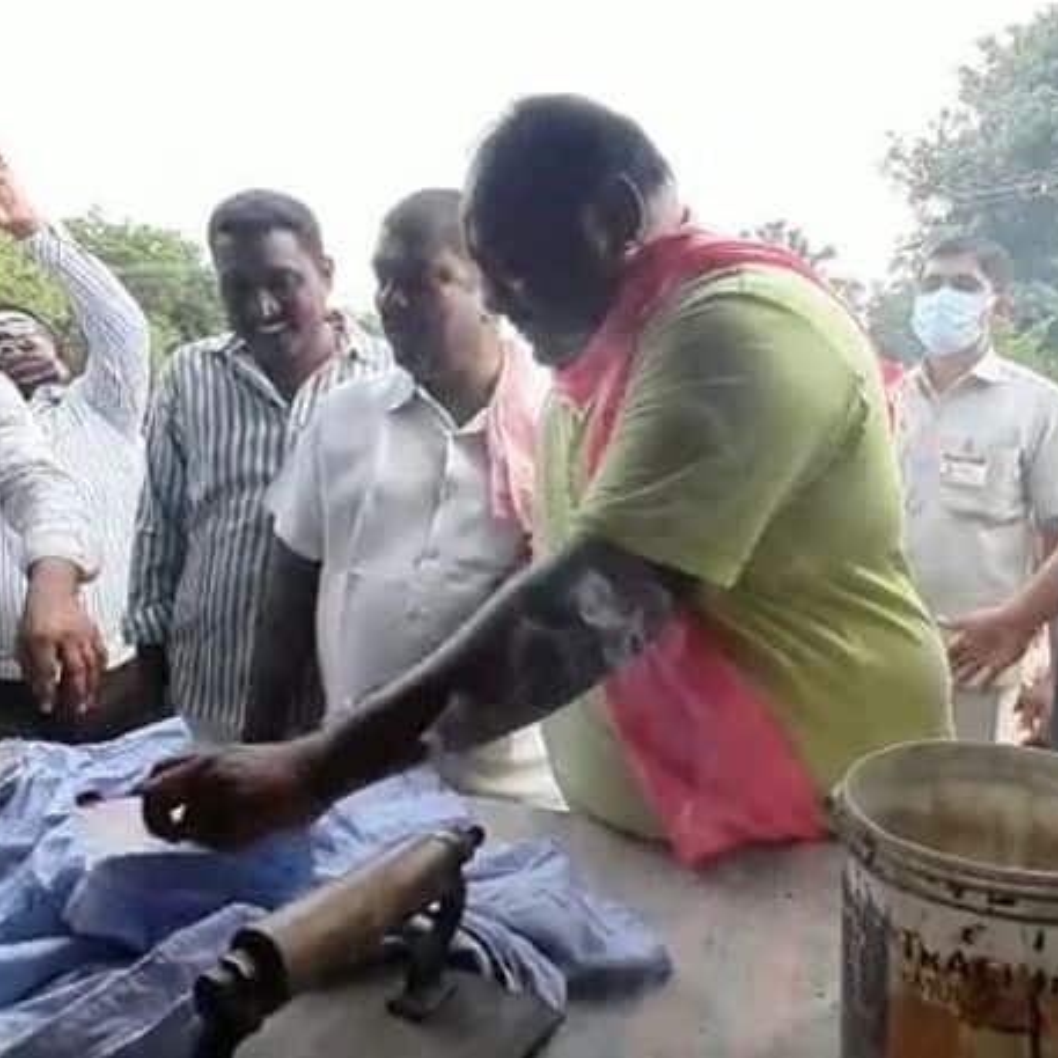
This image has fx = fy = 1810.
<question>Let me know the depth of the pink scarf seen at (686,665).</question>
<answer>The depth is 1.82 meters.</answer>
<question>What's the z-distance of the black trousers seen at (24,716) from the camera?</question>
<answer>It's about 2.75 meters away.</answer>
